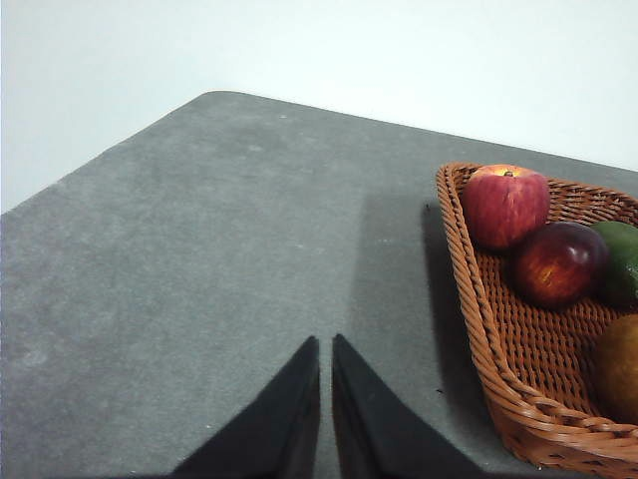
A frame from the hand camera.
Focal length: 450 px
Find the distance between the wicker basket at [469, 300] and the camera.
The camera is 25.4 cm from the wicker basket at [469, 300].

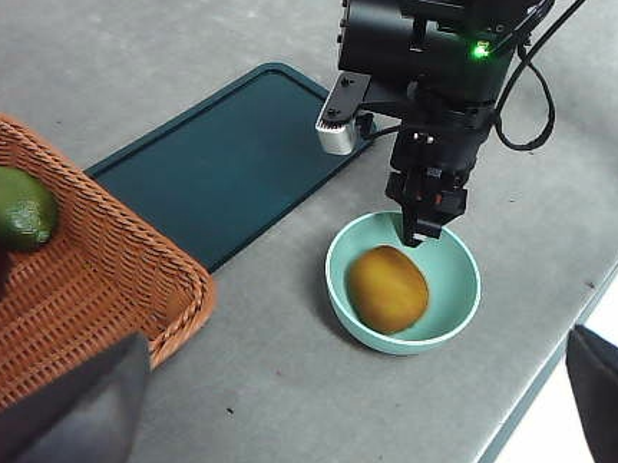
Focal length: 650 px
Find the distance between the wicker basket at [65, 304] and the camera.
The camera is 52.6 cm from the wicker basket at [65, 304].

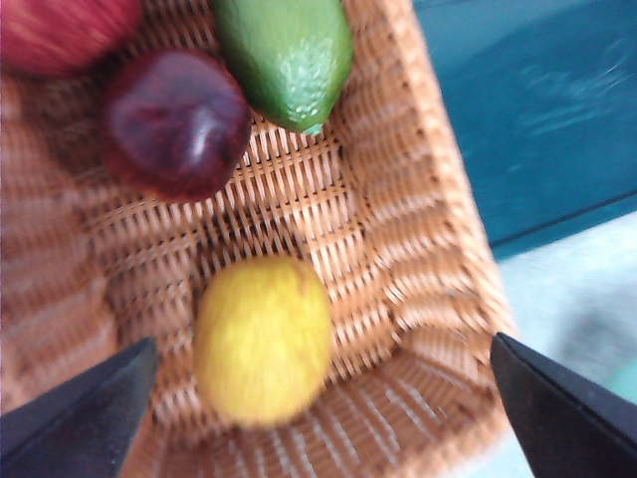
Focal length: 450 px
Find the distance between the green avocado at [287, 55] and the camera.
The camera is 18.2 cm from the green avocado at [287, 55].

